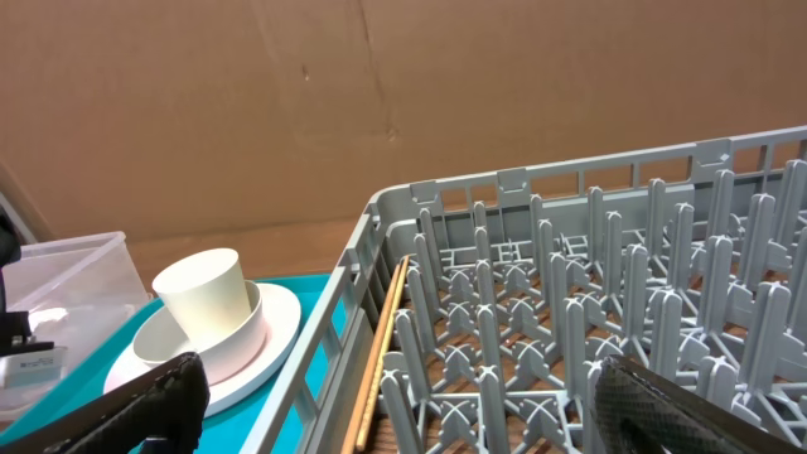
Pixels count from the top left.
Out of the wooden chopstick near x=377, y=360 and the cup near x=207, y=296, which is closer to the end effector? Reply in plain English. From the fingertips, the nearer of the wooden chopstick near x=377, y=360 and the cup near x=207, y=296 is the wooden chopstick.
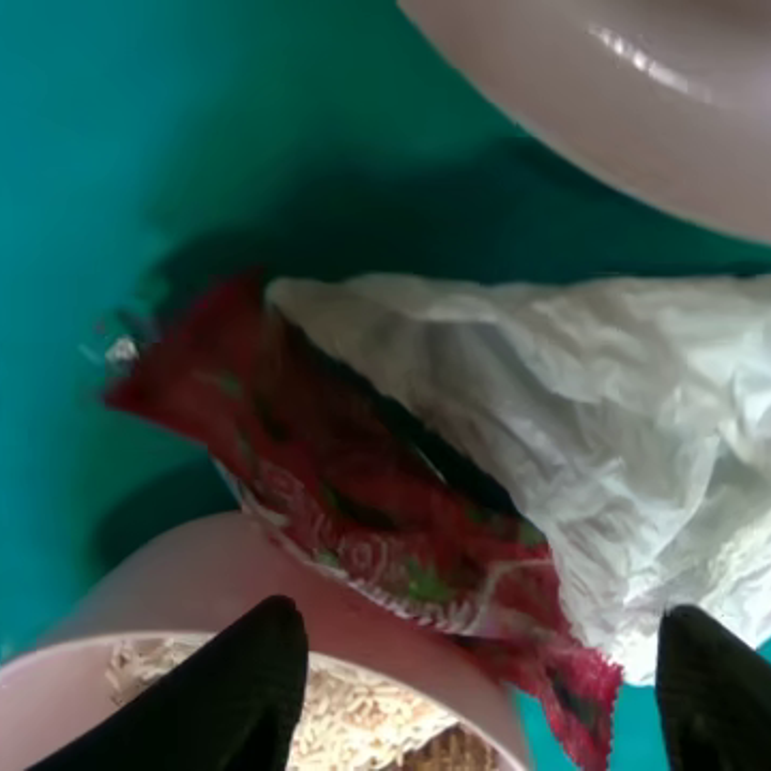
Out of the crumpled white napkin near x=718, y=463 and the red wrapper near x=375, y=515, which is closer to the end effector? Reply in plain English. From the fingertips, the nearer of the crumpled white napkin near x=718, y=463 and the red wrapper near x=375, y=515 is the red wrapper.
